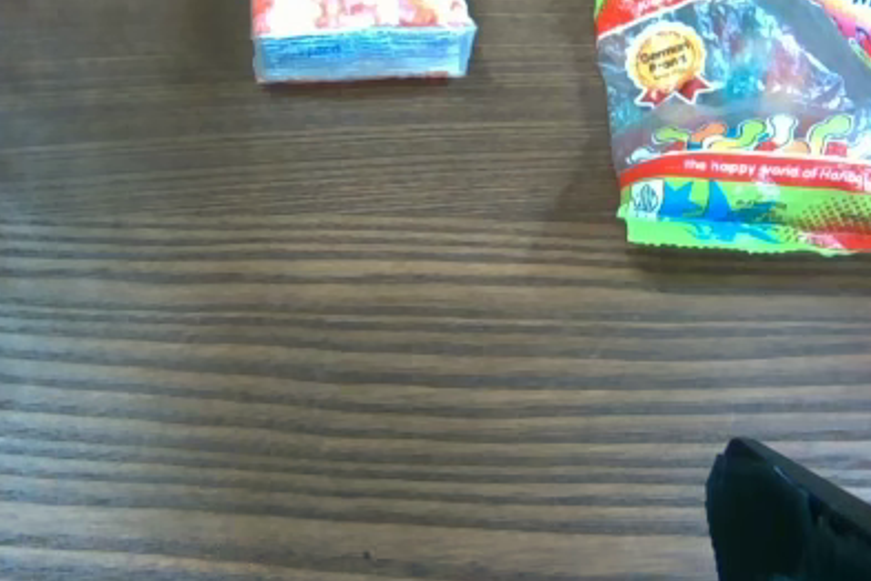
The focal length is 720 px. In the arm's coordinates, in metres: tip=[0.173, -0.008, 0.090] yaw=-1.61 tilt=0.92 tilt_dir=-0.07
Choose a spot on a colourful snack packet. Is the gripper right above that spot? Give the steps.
Colourful snack packet: pixel (796, 149)
Going straight down, the gripper lands at: (323, 534)
Error right in the image ≈ 0.136 m
Error up in the image ≈ 0.102 m
Image right, in the arm's axes = (cos(yaw), sin(yaw)) = (cos(-1.61), sin(-1.61)) = (-0.039, -0.999)
Image up, in the arm's axes = (-sin(yaw), cos(yaw)) = (0.999, -0.039)
Move = error right × image right + error up × image up = 0.136 × (-0.039, -0.999) + 0.102 × (0.999, -0.039) = (0.097, -0.140) m
Target = tip + move = (0.173, -0.008) + (0.097, -0.140) = (0.270, -0.148) m
Distance to move = √(0.097² + (-0.140)²) = 0.170 m
Lined up (within 0.02 m)? 0.170 ≥ 0.02, so no
